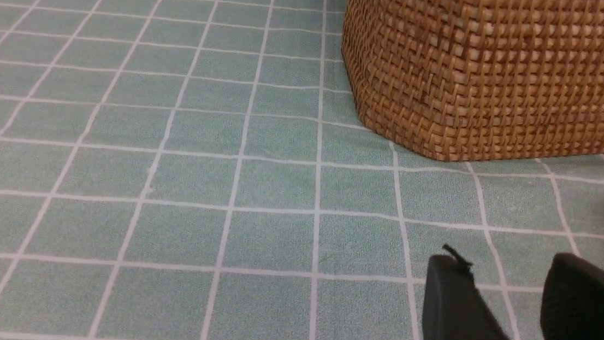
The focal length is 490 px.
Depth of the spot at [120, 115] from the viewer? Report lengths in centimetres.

roughly 33.0 cm

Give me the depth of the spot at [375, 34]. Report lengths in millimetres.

roughly 298 mm

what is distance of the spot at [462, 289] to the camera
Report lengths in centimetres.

roughly 9.4 cm

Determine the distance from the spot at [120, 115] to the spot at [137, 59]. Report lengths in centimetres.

roughly 7.2 cm

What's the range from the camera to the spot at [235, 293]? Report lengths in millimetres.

roughly 234 mm

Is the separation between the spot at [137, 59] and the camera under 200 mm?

no

